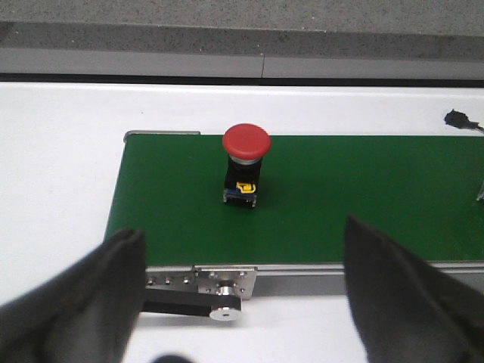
* **the red button at column 246, row 141 aperture needed:** 37 millimeters
* **d(the red button at column 246, row 141, the green conveyor belt at column 412, row 185):** 188 millimeters
* **farther from camera (the red button at column 246, row 141 vs the green conveyor belt at column 412, row 185):** The green conveyor belt
